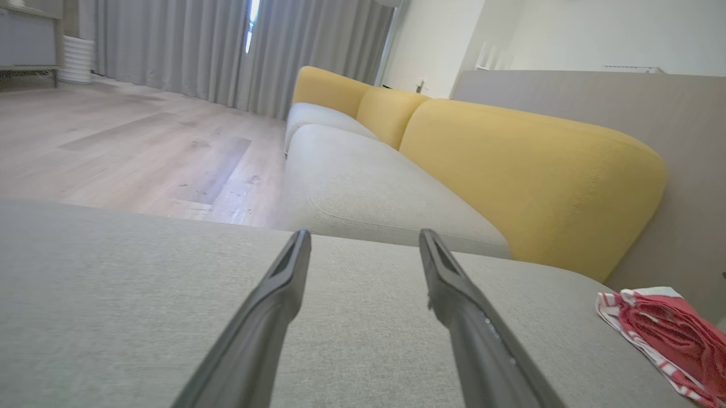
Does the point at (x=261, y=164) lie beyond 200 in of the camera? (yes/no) no
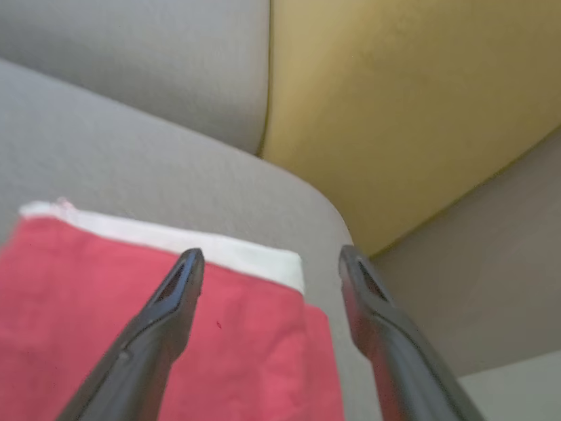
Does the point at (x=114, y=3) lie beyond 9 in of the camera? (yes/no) yes
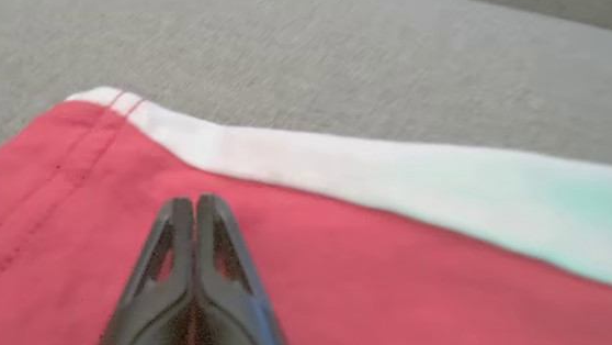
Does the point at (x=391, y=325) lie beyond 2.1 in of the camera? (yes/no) yes
